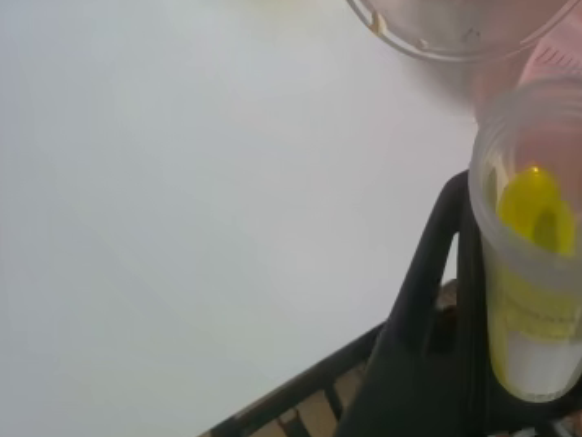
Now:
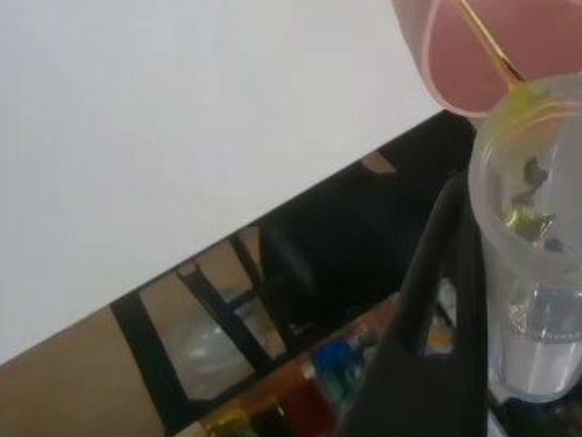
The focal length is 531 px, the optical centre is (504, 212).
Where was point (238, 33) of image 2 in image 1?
[350, 160]
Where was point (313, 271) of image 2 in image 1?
hidden
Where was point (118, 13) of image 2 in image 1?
[263, 145]
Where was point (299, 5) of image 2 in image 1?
[399, 136]
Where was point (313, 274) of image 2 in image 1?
hidden
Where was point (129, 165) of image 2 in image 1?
[255, 278]
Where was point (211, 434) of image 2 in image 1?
out of view
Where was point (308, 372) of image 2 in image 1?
out of view
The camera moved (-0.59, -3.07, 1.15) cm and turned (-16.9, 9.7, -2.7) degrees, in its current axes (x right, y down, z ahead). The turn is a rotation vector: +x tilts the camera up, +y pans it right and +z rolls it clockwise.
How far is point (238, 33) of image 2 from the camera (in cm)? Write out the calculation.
In image 1: (350, 160)
Lens distortion: small
Without the rotation = (350, 160) rotated by (16.9, -9.7, 2.7) degrees = (235, -29)
Parallax in y = -29 − 33 = -62 px
Pixels from centre = -29 − 212 = -241 px
Depth = (focal length × move down − pixels from centre × move ahead) / parallax = (531 × (-3.07) − (-241) × 1.15) / (-62) = (-1630.17 − (-277.15)) / (-62) = -1353.02 / (-62) = 21.8 cm
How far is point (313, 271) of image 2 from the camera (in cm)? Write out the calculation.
In image 1: hidden, so can't triangulate
Depth by eye ≈ 88.5 cm
